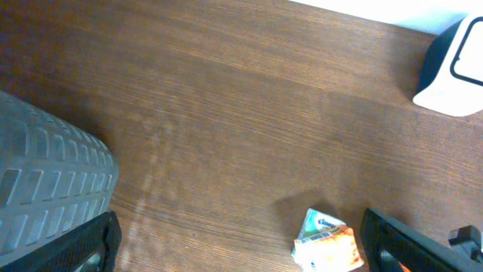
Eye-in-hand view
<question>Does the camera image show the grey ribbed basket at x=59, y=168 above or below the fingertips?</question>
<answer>In the camera image, the grey ribbed basket at x=59, y=168 is above the fingertips.</answer>
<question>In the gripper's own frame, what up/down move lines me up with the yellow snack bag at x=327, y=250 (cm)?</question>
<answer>The up/down offset of the yellow snack bag at x=327, y=250 from the tool axis, in the gripper's own frame, is 19.3 cm down.</answer>
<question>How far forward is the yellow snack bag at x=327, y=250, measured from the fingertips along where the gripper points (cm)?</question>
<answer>About 14.3 cm, forward only.</answer>
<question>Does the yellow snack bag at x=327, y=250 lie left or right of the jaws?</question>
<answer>Confirmed: right.</answer>
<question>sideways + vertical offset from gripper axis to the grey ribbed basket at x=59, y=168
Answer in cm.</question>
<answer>You'd move 16.8 cm to the left and 5.2 cm down.</answer>
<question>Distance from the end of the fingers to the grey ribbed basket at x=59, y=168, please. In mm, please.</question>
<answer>It's 210 mm.</answer>
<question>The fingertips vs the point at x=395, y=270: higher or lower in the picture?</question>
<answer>The fingertips are higher in the picture.</answer>
